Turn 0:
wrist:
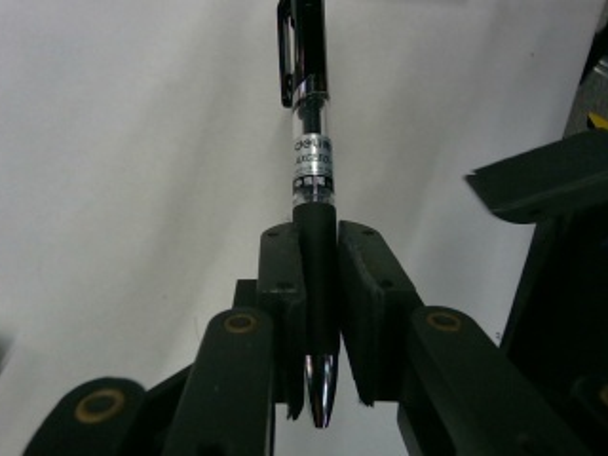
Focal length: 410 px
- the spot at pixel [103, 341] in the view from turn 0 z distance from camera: 15.4cm
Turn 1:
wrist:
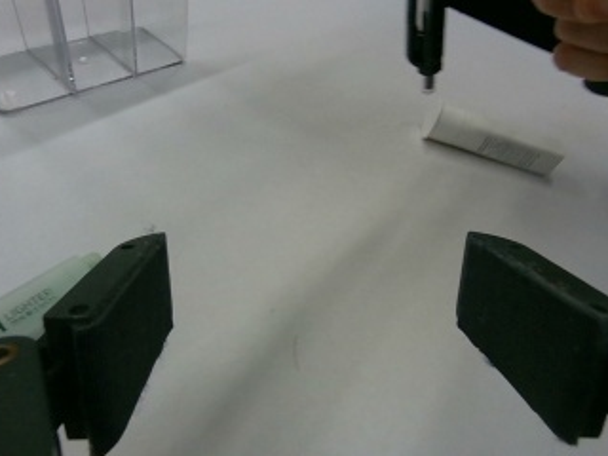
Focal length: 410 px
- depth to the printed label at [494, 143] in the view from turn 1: 27.7cm
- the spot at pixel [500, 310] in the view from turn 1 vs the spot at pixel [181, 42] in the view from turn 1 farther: the spot at pixel [181, 42] in the view from turn 1
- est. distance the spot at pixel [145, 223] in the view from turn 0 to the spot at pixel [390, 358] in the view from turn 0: 12.5cm
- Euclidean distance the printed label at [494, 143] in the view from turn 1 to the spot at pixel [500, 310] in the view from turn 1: 23.1cm
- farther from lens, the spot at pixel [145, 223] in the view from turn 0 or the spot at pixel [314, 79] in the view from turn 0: the spot at pixel [145, 223] in the view from turn 0
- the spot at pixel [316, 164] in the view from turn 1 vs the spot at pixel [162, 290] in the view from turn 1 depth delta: 16.1cm
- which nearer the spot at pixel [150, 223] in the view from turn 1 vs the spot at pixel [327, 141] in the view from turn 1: the spot at pixel [150, 223] in the view from turn 1
